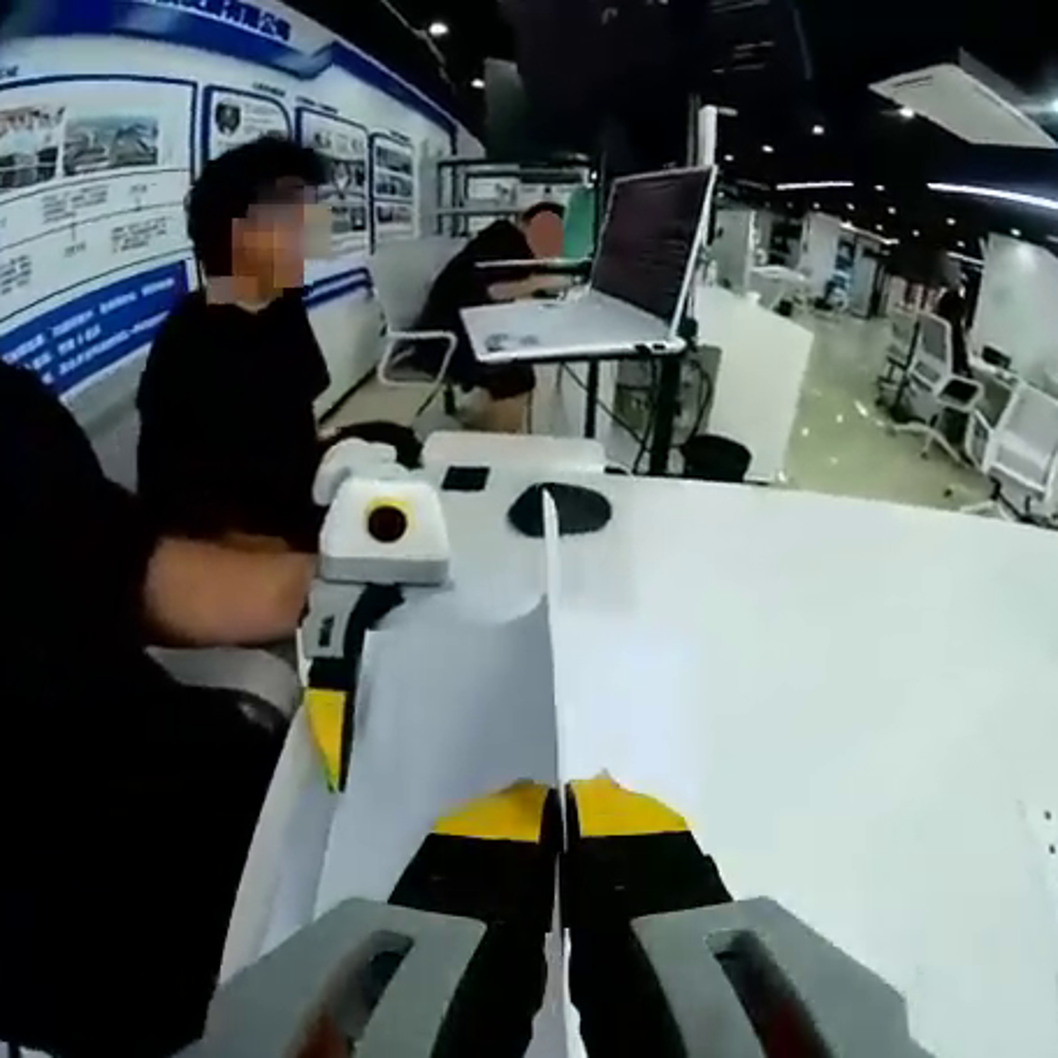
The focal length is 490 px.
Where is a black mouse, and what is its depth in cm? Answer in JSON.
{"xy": [583, 509], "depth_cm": 48.7}
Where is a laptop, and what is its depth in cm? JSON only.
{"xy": [629, 312], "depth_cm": 65.3}
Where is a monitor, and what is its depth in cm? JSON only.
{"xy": [660, 209], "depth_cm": 54.3}
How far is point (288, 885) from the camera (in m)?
0.206
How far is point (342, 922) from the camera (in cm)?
5.2
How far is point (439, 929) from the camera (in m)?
0.054
